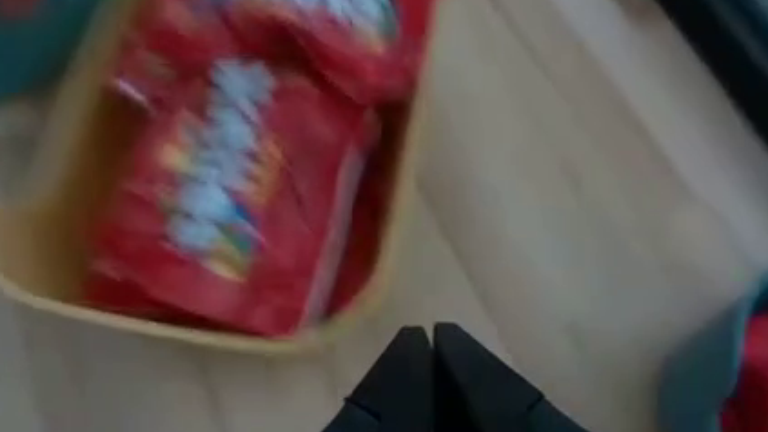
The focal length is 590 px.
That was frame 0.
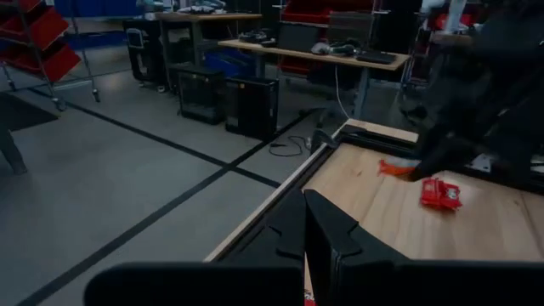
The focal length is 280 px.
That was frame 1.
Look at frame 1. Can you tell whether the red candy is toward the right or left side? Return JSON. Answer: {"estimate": "right"}
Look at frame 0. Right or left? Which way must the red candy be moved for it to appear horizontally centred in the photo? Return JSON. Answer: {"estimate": "right"}
